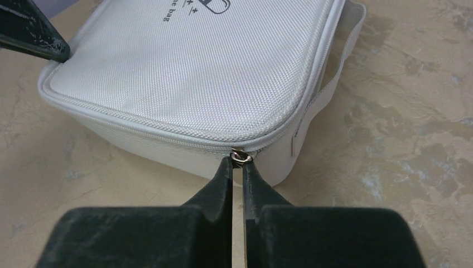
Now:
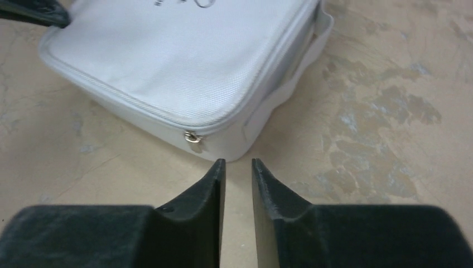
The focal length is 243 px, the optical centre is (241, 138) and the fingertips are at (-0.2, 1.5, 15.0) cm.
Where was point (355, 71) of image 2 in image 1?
[386, 118]
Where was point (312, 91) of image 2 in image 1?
[330, 139]
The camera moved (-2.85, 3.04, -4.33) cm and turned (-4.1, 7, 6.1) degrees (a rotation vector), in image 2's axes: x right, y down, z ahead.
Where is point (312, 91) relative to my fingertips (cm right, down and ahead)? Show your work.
In image 1: (330, 139)
Lens distortion: small
With the camera's turn undone = (330, 139) rotated by (4.1, -7, -6.1) degrees = (297, 114)
Parallax in y = 114 - 91 = 23 px
Pixels from centre = 114 - 138 = -24 px
Depth = (focal length * move down - pixels from centre * move ahead) / parallax = (243 * 3.04 - (-24) * (-4.33)) / 23 = (738.72 - 103.92) / 23 = 634.8 / 23 = 27.6 cm
Right of the camera = (x - centre x) * depth / focal length = (312 - 241) * 27.6 / 243 = 8.1 cm
Down from the camera = (y - centre y) * depth / focal length = (91 - 138) * 27.6 / 243 = -5.3 cm
From the fingertips = (right, down, depth) - fingertips = (8.1, -5.3, 27.6) - (-0.2, 1.5, 15.0) = (8.3, -6.8, 12.6) cm
Is that point where the fingertips would close? no
